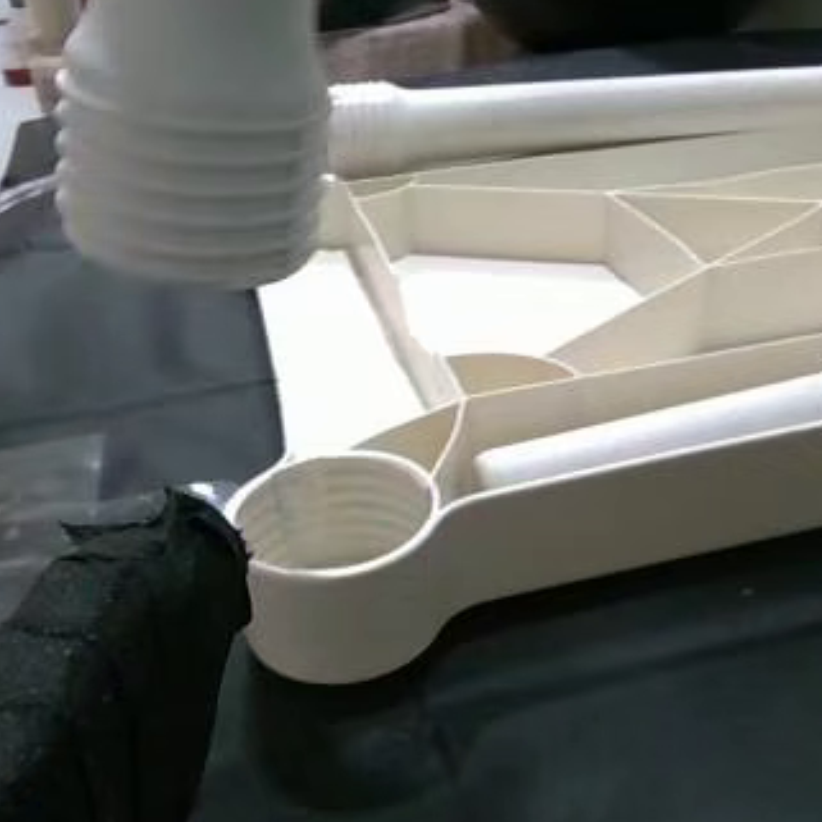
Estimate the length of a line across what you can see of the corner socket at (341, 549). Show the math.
True span ≈ 5.6 cm
Edge pixels: (328, 460), (360, 678)
Span in pixels = √((360 − 328)² + (678 − 460)²) = 220 px
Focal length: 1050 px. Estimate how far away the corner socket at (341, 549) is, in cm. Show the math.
Depth = focal length × true span ÷ span in pixels = 1050 × 5.6 ÷ 220 = 26.7 cm
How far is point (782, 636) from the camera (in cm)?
25.7
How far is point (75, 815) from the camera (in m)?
0.067
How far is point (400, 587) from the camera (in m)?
0.246
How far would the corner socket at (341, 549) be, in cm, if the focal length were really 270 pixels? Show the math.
Depth = focal length × true span ÷ span in pixels = 270 × 5.6 ÷ 220 = 6.9 cm
